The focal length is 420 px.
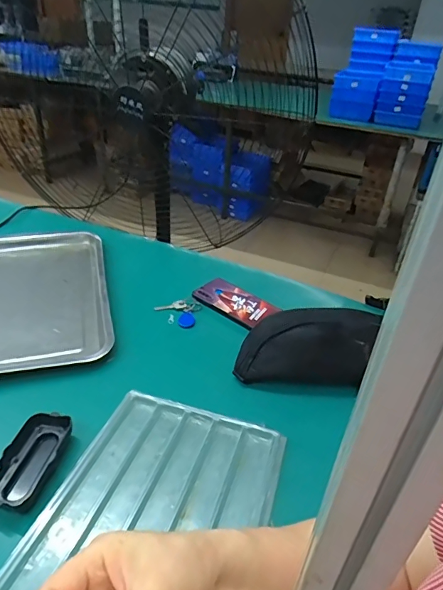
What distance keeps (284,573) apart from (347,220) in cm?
263.2

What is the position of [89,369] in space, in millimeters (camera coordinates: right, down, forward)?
(-192, 108, 615)

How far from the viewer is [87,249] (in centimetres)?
84.7

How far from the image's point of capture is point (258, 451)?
1.589ft

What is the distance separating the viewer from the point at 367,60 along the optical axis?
2281mm

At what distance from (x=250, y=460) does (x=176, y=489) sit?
0.09 meters

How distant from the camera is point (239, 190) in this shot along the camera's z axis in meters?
2.70

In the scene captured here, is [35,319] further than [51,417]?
Yes

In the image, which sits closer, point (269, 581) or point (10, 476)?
point (269, 581)

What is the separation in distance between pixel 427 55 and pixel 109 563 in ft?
8.13

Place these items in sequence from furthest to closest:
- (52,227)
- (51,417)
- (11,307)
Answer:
(52,227)
(11,307)
(51,417)

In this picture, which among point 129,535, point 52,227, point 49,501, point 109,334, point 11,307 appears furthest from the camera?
point 52,227

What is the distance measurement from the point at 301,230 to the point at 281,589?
263.9 centimetres

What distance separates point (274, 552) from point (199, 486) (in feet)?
0.59

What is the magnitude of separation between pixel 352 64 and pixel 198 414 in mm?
2540

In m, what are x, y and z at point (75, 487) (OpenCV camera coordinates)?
(-0.156, 0.207, 0.450)

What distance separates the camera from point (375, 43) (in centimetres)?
226.8

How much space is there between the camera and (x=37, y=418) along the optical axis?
48.9cm

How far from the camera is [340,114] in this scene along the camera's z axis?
2.13m

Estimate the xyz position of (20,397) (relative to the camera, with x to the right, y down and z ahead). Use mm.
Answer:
(-279, 143, 590)

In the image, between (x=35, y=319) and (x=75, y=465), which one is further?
(x=35, y=319)

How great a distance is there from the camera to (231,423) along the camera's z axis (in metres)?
0.51

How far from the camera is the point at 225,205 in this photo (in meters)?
2.90
